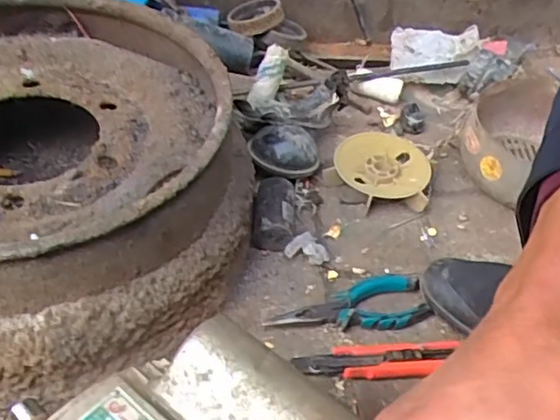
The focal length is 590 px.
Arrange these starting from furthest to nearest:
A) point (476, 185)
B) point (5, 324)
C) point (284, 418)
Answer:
point (476, 185) > point (5, 324) > point (284, 418)

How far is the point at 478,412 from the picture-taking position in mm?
195

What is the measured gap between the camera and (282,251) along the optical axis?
2.052 ft

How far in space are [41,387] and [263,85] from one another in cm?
45.8

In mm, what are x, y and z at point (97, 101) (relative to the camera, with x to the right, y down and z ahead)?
(-194, -115, 625)

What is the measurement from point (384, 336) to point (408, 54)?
47.8 centimetres

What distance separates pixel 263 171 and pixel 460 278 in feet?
0.824

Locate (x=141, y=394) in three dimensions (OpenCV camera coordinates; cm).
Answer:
(-7.7, 10.2, 32.7)

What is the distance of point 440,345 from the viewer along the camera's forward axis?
1.792 ft

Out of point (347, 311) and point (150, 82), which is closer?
point (347, 311)

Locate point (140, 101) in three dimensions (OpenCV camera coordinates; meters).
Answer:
(-0.149, -0.115, 0.624)

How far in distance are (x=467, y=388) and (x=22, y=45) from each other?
63.7 centimetres

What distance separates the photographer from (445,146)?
0.755 m

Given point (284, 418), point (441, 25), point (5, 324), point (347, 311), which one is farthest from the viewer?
point (441, 25)

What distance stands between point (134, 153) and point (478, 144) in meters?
0.396

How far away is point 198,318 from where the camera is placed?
1.773 ft

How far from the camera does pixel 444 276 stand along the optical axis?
578 millimetres

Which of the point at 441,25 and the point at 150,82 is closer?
the point at 150,82

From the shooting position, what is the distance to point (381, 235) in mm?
660

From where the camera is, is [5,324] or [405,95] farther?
[405,95]

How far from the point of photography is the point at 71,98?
2.071 feet

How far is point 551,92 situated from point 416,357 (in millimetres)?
453

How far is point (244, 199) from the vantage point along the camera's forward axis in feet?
1.926
